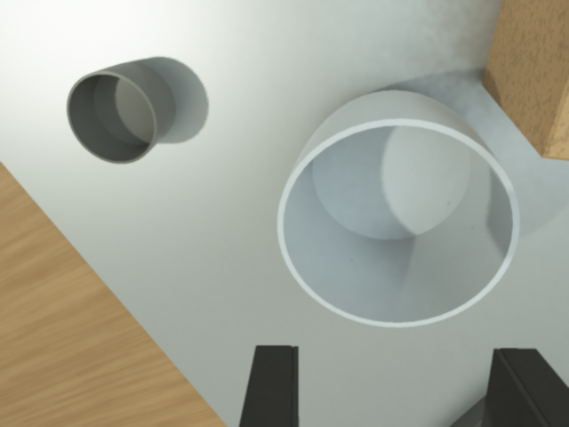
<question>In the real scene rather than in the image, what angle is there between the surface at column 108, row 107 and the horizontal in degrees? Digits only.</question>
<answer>0</answer>
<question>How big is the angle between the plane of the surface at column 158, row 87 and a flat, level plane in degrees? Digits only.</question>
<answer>88</answer>
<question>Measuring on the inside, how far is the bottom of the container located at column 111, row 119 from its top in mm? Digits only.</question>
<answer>18</answer>
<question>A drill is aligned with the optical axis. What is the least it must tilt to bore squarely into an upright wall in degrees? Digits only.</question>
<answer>61</answer>
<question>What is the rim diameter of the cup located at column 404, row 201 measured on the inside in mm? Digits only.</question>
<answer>68</answer>
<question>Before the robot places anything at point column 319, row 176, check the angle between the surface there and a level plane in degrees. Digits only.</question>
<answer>0</answer>
